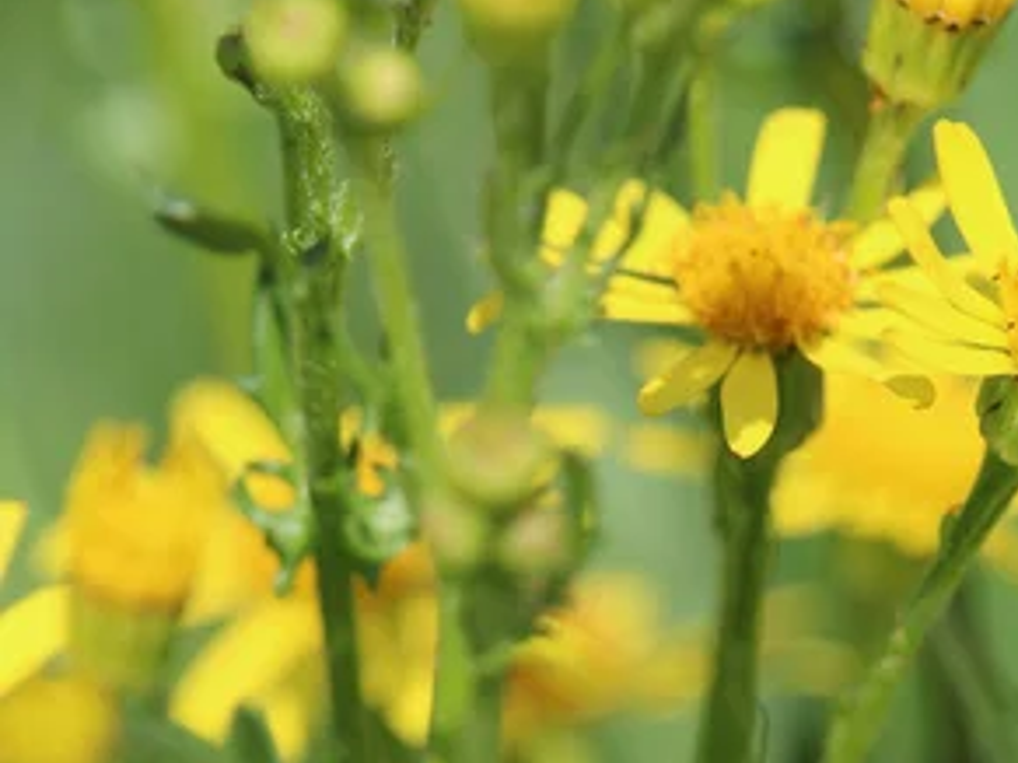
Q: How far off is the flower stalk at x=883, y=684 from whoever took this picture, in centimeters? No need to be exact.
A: approximately 17 cm
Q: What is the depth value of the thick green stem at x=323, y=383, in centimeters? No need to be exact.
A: approximately 17 cm
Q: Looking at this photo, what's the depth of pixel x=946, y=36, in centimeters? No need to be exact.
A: approximately 18 cm
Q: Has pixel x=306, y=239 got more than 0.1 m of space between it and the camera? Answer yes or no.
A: yes
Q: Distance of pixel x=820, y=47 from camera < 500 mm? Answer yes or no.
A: yes
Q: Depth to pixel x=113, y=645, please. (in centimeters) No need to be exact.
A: approximately 18 cm
